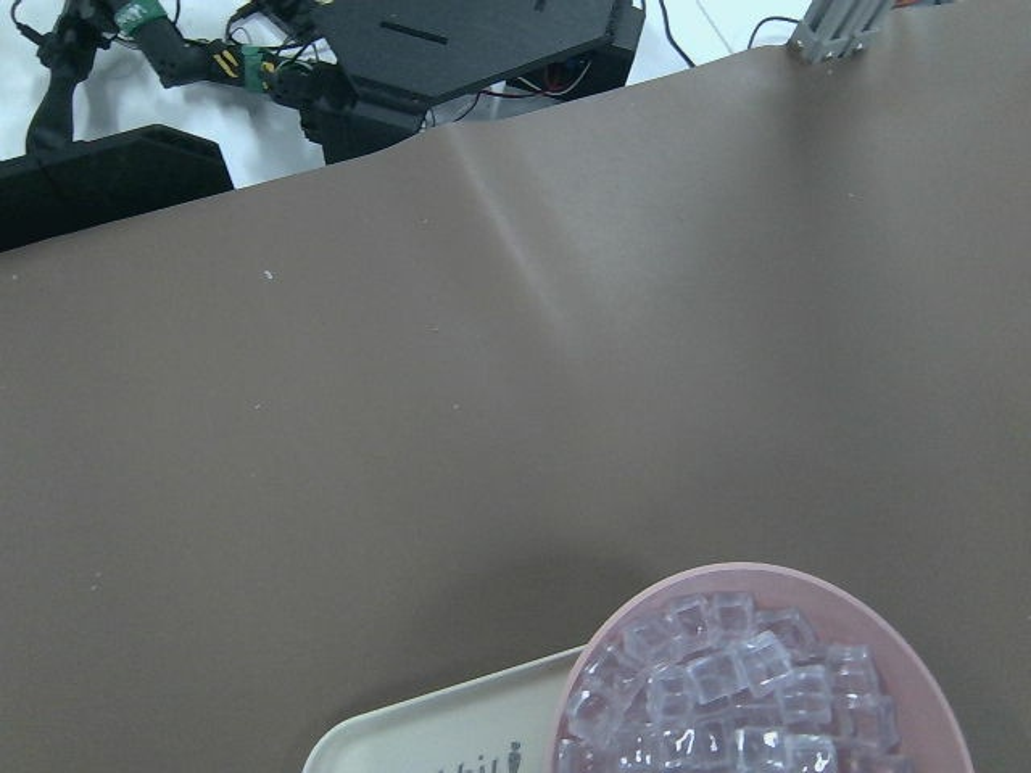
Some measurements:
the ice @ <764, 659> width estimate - 25 mm.
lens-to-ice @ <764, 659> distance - 383 mm.
